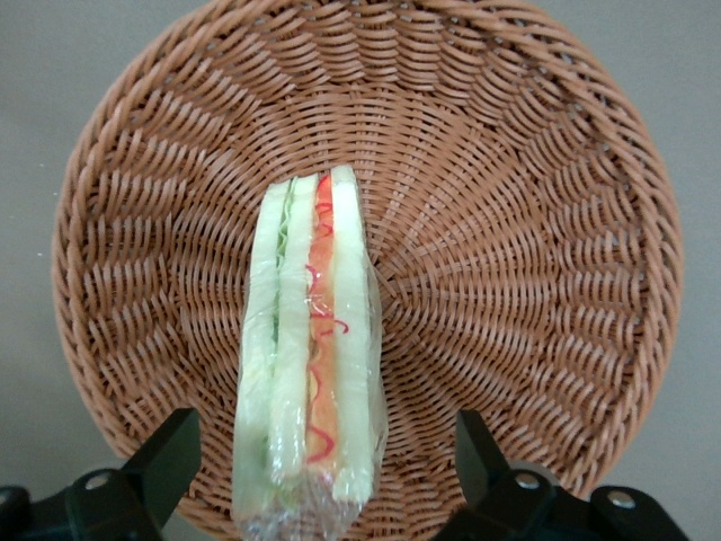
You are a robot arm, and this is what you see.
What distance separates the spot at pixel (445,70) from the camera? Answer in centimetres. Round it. 21 cm
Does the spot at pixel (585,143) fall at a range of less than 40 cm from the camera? yes
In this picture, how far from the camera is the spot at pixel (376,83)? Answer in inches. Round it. 9 in
